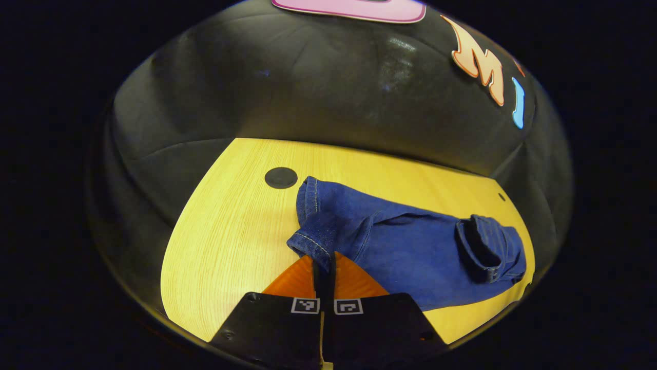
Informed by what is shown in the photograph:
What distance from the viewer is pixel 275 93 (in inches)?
9.30

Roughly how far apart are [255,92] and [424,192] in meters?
0.41

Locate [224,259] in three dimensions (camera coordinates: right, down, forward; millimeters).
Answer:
(-118, 93, 141)

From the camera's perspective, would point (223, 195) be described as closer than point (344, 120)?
Yes

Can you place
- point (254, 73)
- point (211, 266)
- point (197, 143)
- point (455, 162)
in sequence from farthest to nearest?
point (455, 162) > point (197, 143) > point (254, 73) > point (211, 266)

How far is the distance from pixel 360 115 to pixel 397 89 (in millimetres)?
99

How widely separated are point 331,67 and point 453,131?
1.135ft

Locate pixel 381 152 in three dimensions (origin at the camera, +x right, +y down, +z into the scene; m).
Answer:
(0.131, -0.097, 0.383)

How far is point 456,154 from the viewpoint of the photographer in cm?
38.2

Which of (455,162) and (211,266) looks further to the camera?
(455,162)

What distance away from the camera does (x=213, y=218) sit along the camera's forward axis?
176mm

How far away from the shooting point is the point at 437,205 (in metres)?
0.29

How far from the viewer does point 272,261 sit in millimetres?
157

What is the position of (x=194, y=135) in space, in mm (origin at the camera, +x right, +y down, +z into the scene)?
(-300, -130, 256)

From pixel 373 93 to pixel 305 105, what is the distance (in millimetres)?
129

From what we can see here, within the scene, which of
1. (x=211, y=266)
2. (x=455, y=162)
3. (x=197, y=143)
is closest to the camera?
(x=211, y=266)

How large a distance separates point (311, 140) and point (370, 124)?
131 millimetres

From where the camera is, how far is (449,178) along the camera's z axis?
39.7 centimetres

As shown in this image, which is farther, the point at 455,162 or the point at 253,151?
the point at 455,162

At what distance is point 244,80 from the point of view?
7.88 inches

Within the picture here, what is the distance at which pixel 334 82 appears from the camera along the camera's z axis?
0.23m

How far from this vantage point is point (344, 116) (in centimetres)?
29.3

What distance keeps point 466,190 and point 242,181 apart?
0.59 m
